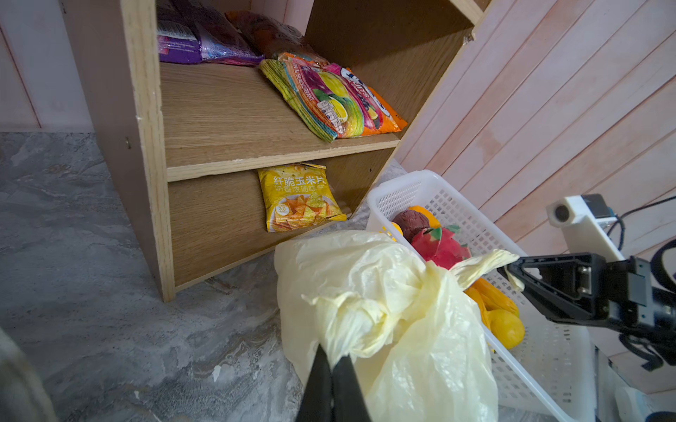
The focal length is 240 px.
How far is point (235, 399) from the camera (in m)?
0.230
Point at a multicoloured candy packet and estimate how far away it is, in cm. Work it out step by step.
Location: (341, 109)
Endpoints: (281, 53), (368, 135)
Span in pixels = √((368 - 281)² + (135 - 53)²) = 120 px
Physical span ≈ 14.3 cm
Distance = focal length × physical span / span in pixels = 240 × 14.3 / 120 = 28.6 cm
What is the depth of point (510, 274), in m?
0.275
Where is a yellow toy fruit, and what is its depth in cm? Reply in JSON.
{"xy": [508, 330], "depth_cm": 37.8}
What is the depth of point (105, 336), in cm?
22.0
